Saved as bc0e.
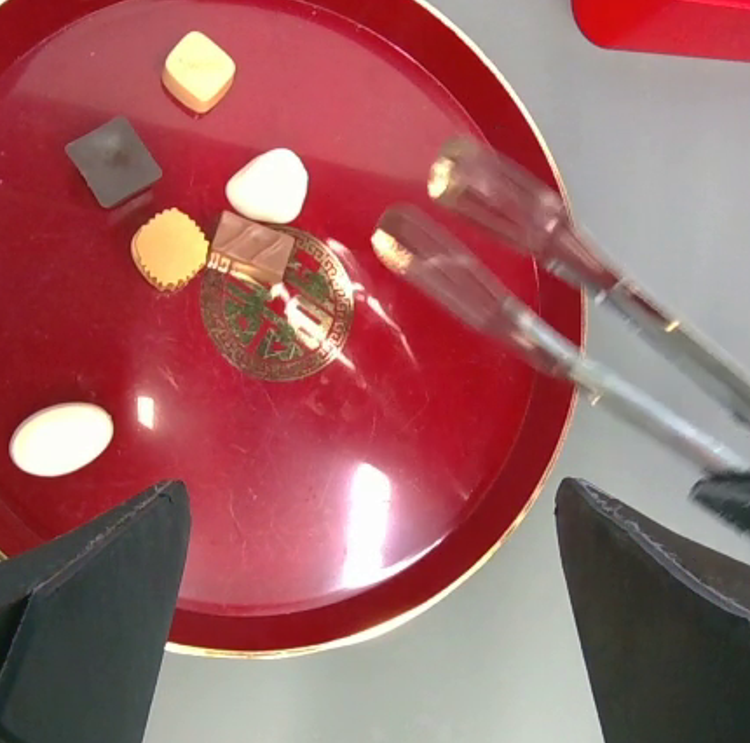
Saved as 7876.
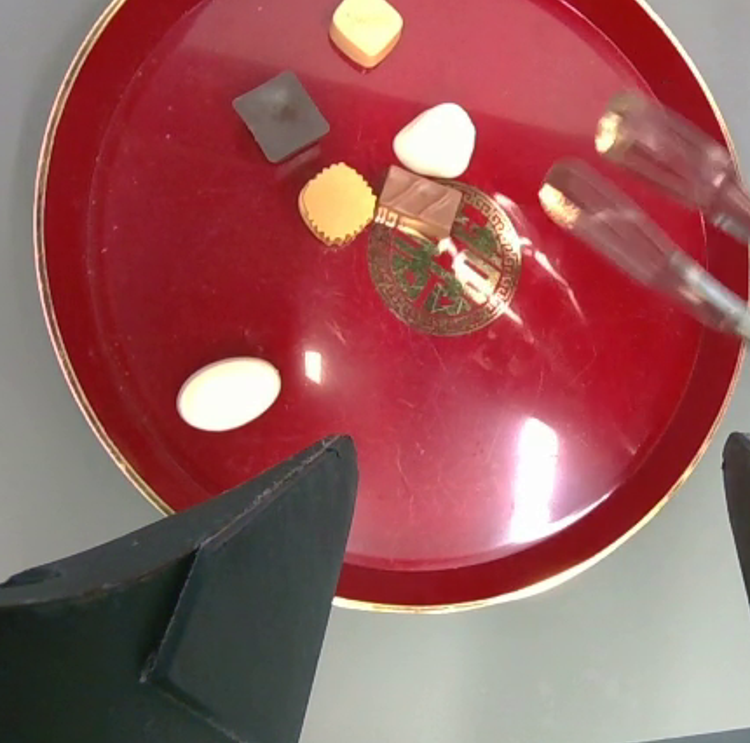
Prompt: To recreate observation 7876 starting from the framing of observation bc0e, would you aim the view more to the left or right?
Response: left

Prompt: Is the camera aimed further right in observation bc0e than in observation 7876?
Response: yes

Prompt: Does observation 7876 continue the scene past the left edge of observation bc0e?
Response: yes

